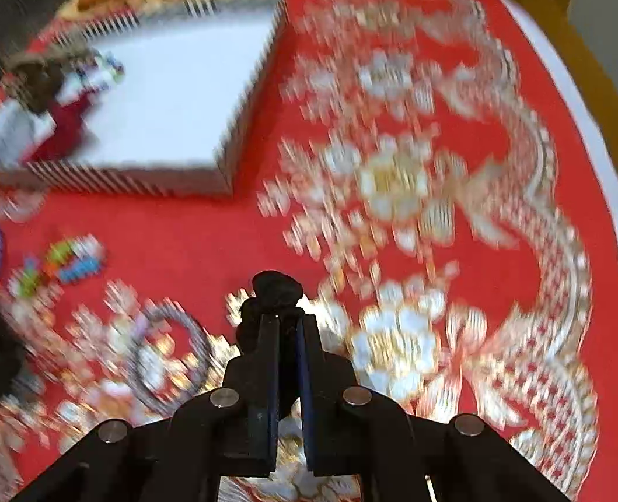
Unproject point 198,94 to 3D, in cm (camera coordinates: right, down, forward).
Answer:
(-9.4, -13.5, 27.8)

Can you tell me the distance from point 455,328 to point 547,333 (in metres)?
0.061

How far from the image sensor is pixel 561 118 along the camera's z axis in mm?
238

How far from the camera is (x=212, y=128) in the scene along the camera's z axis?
0.258 meters

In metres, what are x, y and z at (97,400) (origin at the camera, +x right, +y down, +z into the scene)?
(-0.128, 0.095, 0.181)

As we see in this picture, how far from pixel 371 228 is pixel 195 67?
0.231 m

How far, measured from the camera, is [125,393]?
0.182 meters

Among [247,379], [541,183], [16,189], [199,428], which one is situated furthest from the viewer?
[16,189]

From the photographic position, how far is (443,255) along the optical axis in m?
0.202

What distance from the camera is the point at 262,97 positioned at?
272 mm

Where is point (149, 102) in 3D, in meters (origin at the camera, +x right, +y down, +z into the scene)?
(-0.143, -0.134, 0.283)

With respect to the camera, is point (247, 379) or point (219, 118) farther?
point (219, 118)

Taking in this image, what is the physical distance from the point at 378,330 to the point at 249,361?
107 millimetres

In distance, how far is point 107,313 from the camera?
8.06 inches

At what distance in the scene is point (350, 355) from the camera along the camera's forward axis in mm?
184

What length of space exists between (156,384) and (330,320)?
10.7 cm

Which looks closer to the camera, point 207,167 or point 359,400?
point 359,400

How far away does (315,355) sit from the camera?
0.328 ft

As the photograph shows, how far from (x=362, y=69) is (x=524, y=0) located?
0.293 metres

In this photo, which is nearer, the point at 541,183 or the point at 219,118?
the point at 541,183

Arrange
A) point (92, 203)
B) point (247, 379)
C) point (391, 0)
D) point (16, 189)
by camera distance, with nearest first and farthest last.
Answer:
point (247, 379) → point (92, 203) → point (16, 189) → point (391, 0)

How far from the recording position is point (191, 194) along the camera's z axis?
0.235 metres

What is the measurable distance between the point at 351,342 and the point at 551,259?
0.456ft
